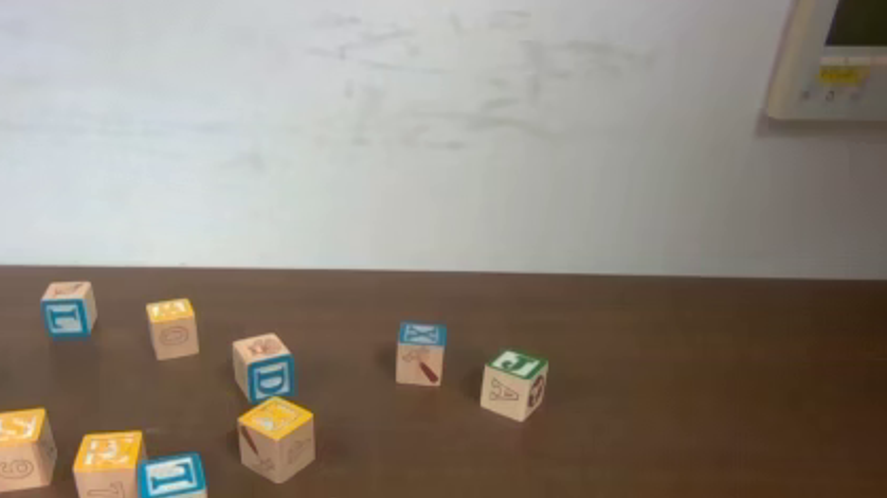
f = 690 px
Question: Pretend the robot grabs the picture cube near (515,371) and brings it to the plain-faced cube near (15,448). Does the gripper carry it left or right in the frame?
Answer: left

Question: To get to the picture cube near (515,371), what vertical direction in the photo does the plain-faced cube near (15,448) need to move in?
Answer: up

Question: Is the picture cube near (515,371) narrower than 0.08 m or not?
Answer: yes

